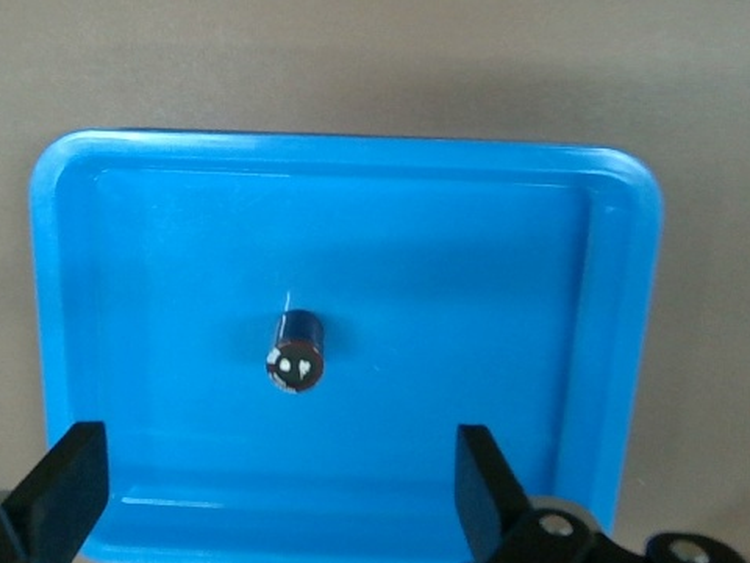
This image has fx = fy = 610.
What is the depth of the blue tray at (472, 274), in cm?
34.2
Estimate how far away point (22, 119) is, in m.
0.340
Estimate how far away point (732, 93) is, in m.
0.333
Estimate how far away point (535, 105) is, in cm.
33.5
